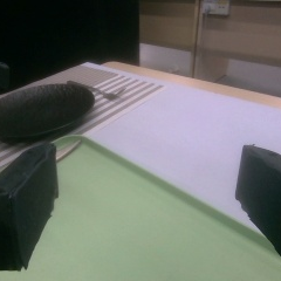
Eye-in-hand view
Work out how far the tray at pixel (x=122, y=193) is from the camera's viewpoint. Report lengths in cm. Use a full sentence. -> The range from the camera to the tray at pixel (x=122, y=193) is 31.0 centimeters.
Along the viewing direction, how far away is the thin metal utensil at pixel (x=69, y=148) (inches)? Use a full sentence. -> The thin metal utensil at pixel (x=69, y=148) sits 15.3 inches from the camera.
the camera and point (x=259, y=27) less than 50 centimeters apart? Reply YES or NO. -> NO
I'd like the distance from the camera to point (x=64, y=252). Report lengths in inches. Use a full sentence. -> Along the camera's viewing axis, point (x=64, y=252) is 9.8 inches out.
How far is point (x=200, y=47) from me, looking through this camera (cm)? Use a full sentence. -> Looking through the camera, point (x=200, y=47) is about 145.4 centimeters away.
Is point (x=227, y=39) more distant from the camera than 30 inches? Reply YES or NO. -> YES
